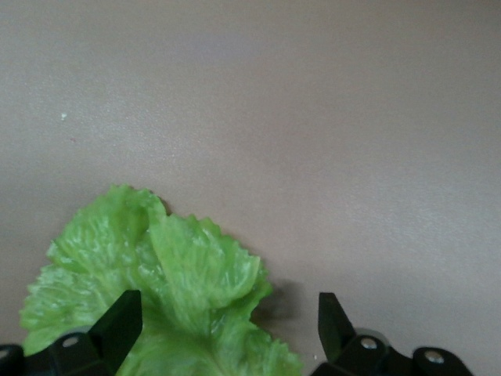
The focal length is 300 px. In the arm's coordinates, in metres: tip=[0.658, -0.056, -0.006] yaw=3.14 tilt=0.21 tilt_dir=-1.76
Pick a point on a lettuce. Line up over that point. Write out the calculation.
Lettuce: pixel (202, 285)
Where the gripper would land: (232, 299)
Gap right in the picture ≈ -0.013 m
Gap up in the picture ≈ 0.013 m
Picture right, in the arm's axes = (cos(yaw), sin(yaw)) = (cos(3.14), sin(3.14)) = (-1.000, 0.002)
Picture up, in the arm's axes = (-sin(yaw), cos(yaw)) = (-0.002, -1.000)
Move = gap right × picture right + gap up × picture up = -0.013 × (-1.000, 0.002) + 0.013 × (-0.002, -1.000) = (0.013, -0.013) m
New position = tip + move = (0.658, -0.056) + (0.013, -0.013) = (0.671, -0.069) m
Length of the move = √(0.013² + (-0.013)²) = 0.018 m
Lined up already (within 0.02 m)? 0.018 < 0.02, so yes
